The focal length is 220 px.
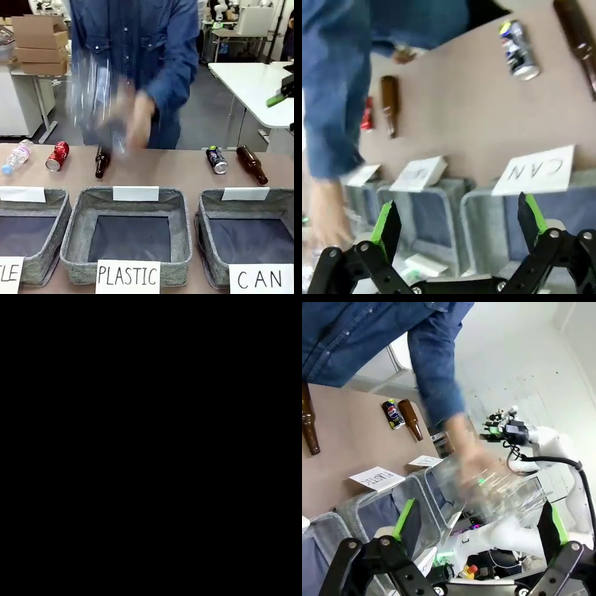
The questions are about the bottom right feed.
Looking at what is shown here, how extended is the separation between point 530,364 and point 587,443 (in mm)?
1465

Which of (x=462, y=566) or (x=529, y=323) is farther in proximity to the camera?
(x=529, y=323)

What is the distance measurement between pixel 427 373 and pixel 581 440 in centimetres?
311.4

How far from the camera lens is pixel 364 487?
58.6cm

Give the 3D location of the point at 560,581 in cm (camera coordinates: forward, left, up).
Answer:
(6.6, -4.1, -5.0)

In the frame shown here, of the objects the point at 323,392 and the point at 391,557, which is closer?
the point at 391,557

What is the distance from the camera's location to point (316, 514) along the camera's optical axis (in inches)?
16.24

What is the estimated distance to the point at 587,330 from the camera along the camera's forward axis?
75.44 inches

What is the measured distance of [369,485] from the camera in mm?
501

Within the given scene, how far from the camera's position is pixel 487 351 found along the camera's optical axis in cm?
313.4

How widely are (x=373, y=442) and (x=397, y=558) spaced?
0.663 meters

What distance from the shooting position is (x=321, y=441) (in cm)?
50.8

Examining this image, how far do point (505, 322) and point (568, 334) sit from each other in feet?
2.925

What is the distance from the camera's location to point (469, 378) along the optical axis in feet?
10.916

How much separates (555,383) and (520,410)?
26.19 inches

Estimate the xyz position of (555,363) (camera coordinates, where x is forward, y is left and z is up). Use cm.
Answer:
(281.6, -152.9, 125.9)

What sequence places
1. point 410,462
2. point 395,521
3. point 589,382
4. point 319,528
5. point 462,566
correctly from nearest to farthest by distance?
1. point 319,528
2. point 395,521
3. point 410,462
4. point 462,566
5. point 589,382

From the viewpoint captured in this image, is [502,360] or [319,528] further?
[502,360]

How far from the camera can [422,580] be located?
0.247ft

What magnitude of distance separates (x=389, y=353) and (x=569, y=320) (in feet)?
7.634

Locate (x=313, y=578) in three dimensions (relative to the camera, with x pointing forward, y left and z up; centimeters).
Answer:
(32.4, 26.9, -24.9)

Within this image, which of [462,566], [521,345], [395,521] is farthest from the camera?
[521,345]

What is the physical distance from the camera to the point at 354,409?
68.4 centimetres
